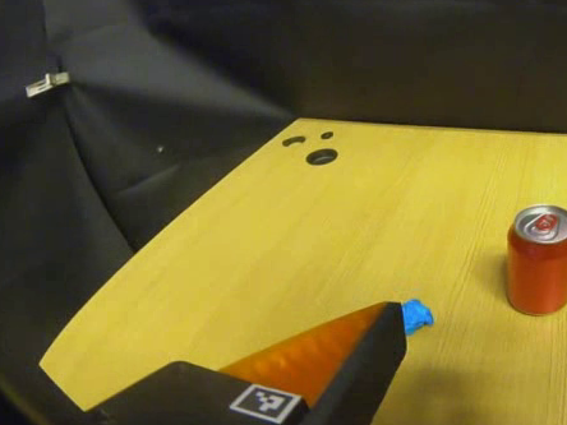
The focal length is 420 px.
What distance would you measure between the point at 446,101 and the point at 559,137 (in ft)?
0.647

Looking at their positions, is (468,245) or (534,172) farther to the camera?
(534,172)

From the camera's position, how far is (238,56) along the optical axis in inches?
28.09

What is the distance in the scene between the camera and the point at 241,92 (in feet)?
2.562

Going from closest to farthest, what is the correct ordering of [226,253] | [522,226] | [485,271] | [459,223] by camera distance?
[522,226]
[485,271]
[459,223]
[226,253]

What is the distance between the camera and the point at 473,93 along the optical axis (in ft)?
1.742

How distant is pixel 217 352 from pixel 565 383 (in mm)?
332

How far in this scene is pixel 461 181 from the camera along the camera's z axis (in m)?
0.515

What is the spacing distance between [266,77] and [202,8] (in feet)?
0.632

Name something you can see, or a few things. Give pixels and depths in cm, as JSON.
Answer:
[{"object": "wood-grain table", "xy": [393, 221], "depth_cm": 49.9}, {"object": "metal can", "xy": [543, 260], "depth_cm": 27.3}]

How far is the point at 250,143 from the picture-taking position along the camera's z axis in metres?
0.837

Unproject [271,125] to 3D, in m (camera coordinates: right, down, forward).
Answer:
(-0.029, -0.190, 0.816)

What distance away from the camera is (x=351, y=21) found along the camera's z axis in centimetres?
54.2

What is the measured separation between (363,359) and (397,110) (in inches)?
23.20

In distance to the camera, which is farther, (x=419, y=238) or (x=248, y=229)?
(x=248, y=229)

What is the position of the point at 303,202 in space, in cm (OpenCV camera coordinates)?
(2.9, -1.7, 58.8)

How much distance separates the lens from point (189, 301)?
0.495 metres

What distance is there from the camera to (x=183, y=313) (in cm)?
48.1
